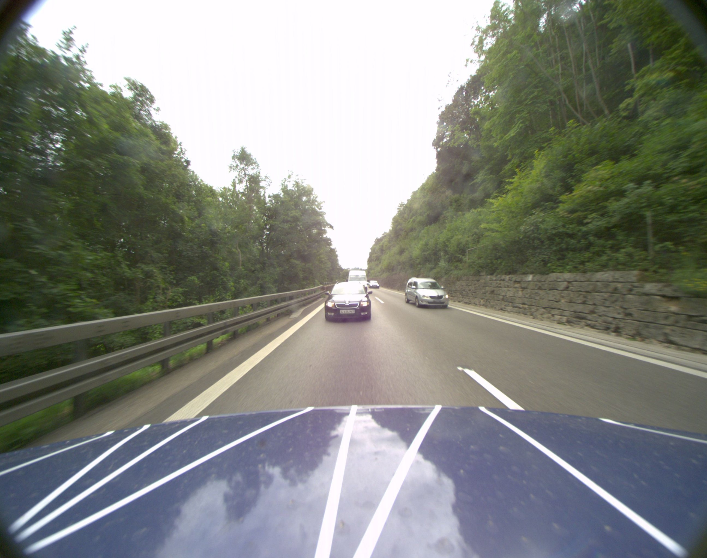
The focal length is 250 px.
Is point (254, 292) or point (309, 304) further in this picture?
point (254, 292)

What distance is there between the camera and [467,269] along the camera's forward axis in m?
15.5

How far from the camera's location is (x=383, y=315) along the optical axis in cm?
1082

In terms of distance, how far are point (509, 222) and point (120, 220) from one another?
17.0 m

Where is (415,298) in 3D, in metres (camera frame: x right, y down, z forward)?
(3.56, 0.97, 14.54)

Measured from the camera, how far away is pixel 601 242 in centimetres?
743

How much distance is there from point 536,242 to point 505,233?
88.2 inches

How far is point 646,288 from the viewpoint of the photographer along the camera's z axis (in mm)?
5897

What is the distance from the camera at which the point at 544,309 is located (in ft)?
28.8

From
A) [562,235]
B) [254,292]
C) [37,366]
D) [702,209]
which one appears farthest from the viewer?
[254,292]

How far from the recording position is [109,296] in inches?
333

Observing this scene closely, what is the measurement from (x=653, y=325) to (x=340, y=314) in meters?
7.90

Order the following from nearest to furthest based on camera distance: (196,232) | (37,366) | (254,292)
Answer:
(37,366) → (196,232) → (254,292)

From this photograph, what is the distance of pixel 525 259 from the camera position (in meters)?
10.7

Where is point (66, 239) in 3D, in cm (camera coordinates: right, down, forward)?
(-806, -119, 695)

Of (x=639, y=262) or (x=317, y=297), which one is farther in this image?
(x=317, y=297)

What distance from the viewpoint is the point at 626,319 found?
6.14 m

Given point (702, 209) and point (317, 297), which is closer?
point (702, 209)

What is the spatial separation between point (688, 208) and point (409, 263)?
88.2 feet

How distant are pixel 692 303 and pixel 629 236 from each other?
8.69 feet

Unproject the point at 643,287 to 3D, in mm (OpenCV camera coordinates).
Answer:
(6935, 145, 5968)

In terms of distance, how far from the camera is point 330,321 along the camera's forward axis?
8.85 m

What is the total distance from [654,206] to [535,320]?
4380 mm
